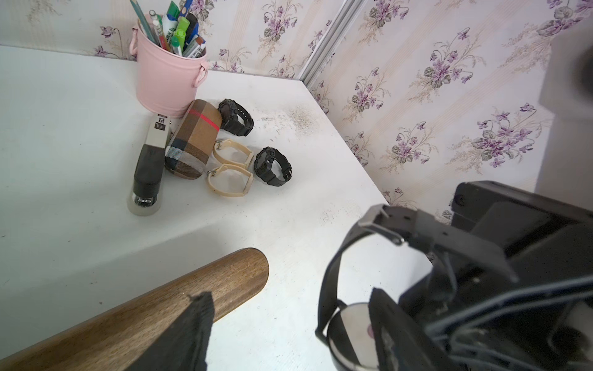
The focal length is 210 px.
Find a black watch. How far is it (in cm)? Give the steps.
Location: (231, 110)
Edges: (218, 110), (253, 126)
Size in pixels = √((253 − 218)² + (126 − 110)²) = 38 px
Physical size ≈ 7.6 cm
Depth = focal length × physical size / size in pixels = 210 × 7.6 / 38 = 42.0 cm
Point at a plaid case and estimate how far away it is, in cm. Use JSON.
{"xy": [190, 146], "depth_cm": 32.6}
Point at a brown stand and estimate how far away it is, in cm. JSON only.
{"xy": [106, 343], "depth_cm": 14.8}
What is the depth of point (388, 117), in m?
0.66
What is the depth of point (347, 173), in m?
0.60
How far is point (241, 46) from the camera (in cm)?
55.7
